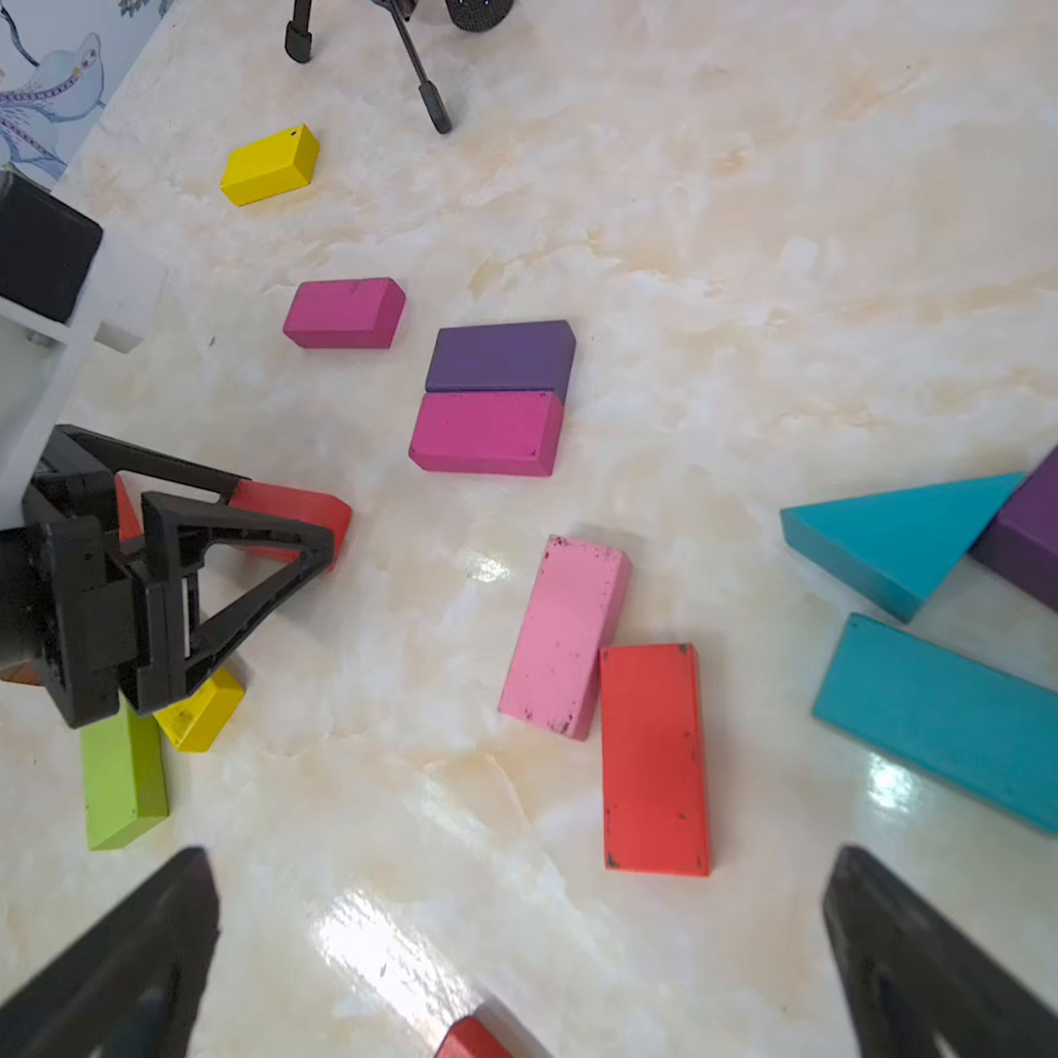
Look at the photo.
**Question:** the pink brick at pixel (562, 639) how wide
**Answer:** around 2.9cm

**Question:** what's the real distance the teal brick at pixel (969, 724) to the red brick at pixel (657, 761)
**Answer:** around 8.0cm

